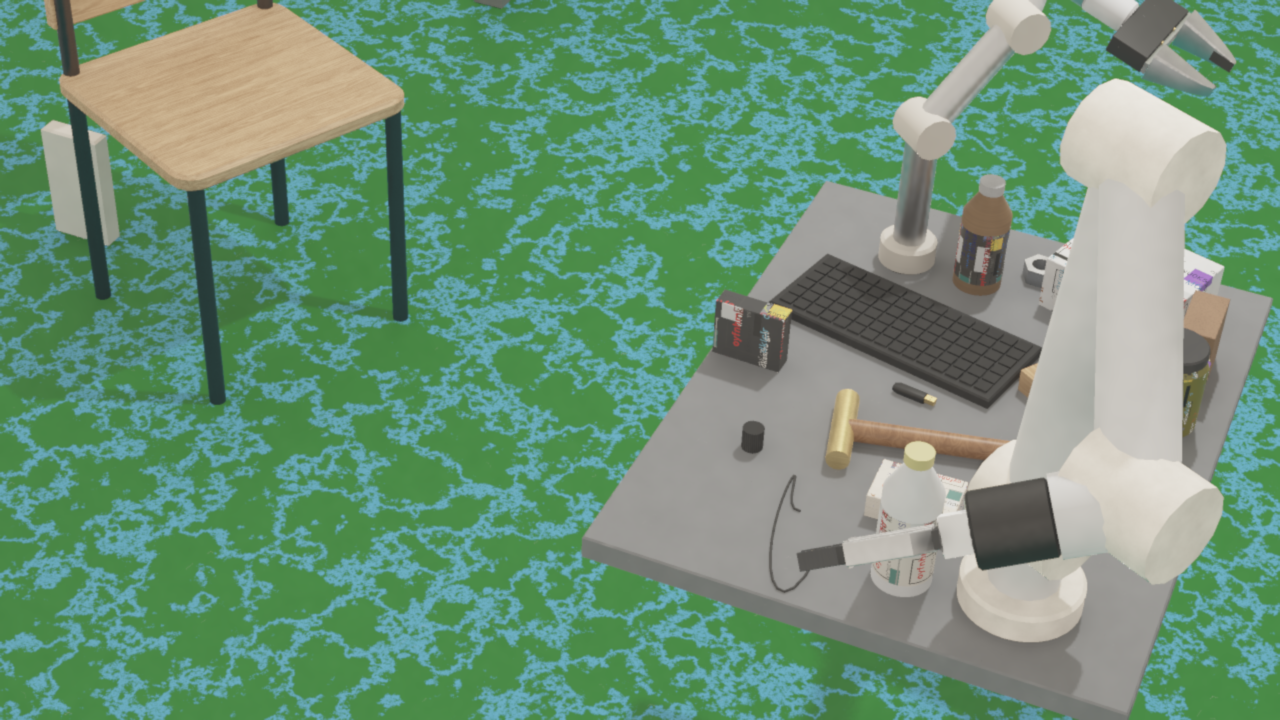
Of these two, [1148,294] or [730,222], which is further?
[730,222]

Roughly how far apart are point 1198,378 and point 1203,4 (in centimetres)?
274.8

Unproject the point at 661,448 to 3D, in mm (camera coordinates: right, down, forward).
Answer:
(24, 97, 2388)

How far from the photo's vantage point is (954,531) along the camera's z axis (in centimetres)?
185.3

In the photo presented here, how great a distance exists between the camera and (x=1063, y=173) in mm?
4330

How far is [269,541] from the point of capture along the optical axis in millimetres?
3400

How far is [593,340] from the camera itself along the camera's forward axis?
3.840 m

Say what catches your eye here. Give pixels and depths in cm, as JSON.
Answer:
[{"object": "keyboard", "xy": [908, 330], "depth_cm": 254.7}]

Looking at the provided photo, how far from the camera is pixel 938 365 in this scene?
2496mm

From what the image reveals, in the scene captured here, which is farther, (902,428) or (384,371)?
(384,371)

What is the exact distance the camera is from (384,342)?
3813 millimetres

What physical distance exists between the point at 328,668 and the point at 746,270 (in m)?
1.230

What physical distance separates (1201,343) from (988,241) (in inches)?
12.11

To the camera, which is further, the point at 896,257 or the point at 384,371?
the point at 384,371

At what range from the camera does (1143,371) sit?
6.050 ft

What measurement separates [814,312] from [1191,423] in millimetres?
453

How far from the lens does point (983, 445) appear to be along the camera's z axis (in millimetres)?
2375

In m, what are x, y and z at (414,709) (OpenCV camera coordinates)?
(-0.326, 0.505, 3.133)
